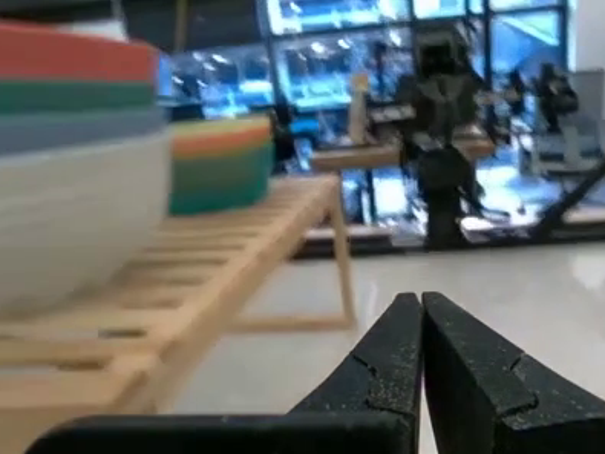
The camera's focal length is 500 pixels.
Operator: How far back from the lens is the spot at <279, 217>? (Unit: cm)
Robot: about 38.4 centimeters
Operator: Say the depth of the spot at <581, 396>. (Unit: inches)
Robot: about 2.3 inches
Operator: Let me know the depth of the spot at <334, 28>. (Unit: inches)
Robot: about 166.8 inches
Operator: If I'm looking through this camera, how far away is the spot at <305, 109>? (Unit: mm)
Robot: about 4412 millimeters
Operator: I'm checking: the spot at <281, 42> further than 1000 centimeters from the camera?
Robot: no
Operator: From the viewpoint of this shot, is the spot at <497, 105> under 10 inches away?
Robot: no
